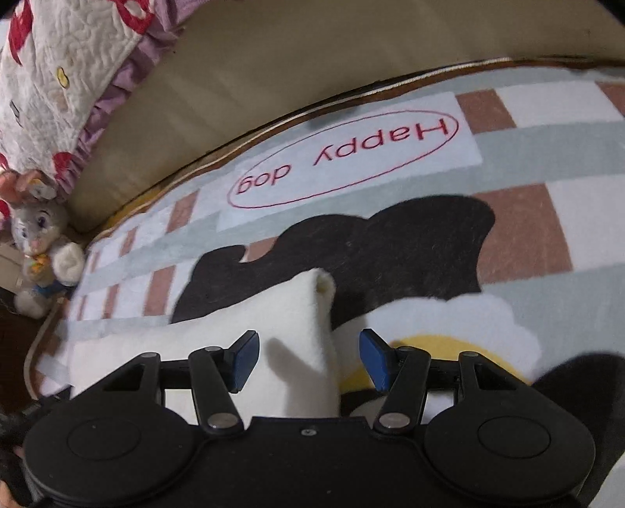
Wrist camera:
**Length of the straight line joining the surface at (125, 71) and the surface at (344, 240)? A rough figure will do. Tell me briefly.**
39 cm or so.

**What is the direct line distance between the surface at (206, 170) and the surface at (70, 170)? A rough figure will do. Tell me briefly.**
About 41 cm, straight-line.

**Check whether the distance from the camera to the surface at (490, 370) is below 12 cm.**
Yes

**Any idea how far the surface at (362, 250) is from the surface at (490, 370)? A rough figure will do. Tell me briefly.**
Roughly 16 cm in a straight line.

